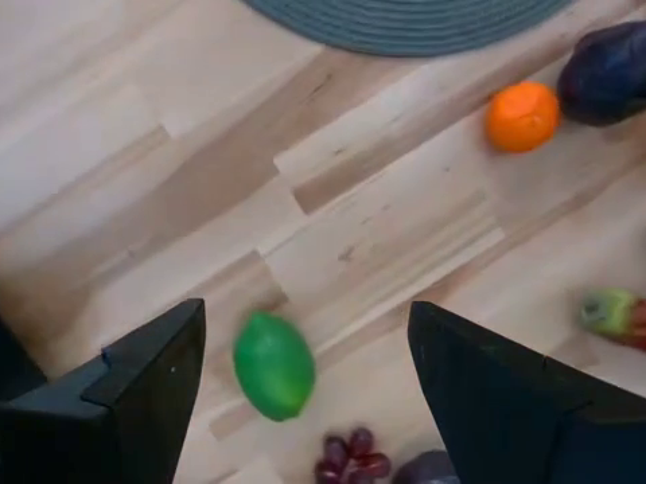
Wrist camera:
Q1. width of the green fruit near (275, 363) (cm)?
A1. The green fruit near (275, 363) is roughly 5.5 cm across.

